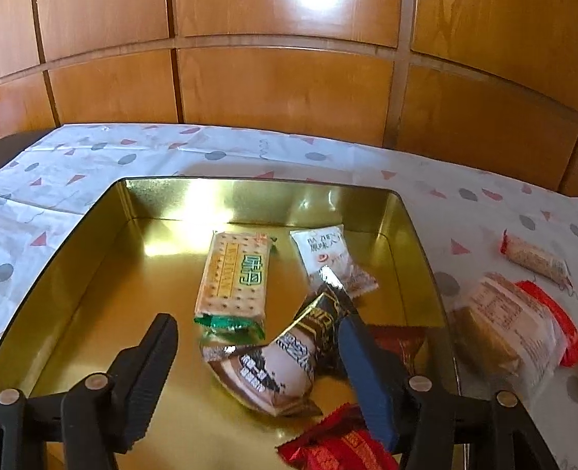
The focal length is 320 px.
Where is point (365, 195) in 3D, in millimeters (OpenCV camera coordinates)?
(69, -35, 278)

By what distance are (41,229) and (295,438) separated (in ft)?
1.14

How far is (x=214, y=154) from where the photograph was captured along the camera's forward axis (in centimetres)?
41.8

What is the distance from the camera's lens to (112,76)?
0.50 metres

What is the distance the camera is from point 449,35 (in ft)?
1.19

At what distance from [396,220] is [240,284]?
146 millimetres

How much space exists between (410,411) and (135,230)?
0.30m

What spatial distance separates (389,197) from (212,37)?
399mm

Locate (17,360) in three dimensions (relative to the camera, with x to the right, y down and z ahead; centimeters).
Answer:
(-18.2, 8.8, 14.4)

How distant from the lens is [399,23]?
1.221ft

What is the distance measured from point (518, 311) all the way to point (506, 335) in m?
0.03

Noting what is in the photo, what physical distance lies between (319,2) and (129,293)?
45.6 cm

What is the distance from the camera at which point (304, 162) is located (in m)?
0.41

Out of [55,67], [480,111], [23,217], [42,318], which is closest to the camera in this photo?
[42,318]

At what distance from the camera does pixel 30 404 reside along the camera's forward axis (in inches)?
2.16

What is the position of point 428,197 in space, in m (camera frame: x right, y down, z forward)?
(0.178, -0.047, 0.375)

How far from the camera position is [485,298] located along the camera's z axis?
196 millimetres

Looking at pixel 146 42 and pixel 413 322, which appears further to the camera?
pixel 146 42

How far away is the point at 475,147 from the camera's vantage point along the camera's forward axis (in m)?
0.46

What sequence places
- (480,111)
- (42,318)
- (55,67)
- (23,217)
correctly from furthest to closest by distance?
(55,67) → (480,111) → (23,217) → (42,318)

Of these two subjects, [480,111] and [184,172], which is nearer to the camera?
[184,172]

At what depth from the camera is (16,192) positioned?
0.35 m

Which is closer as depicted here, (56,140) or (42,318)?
(42,318)
